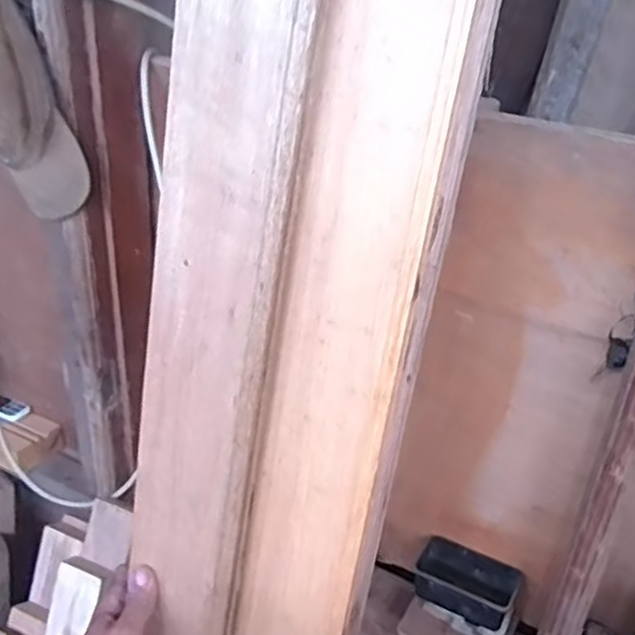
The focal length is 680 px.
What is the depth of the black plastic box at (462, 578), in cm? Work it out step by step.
Endpoints: (416, 562), (514, 605)
True size ~ 15.6 cm
Apparent size = sqrt((514 - 416)**2 + (605 - 562)**2) = 107 px
Distance = focal length * true size / apparent size = 680 * 15.6 / 107 = 99.1 cm
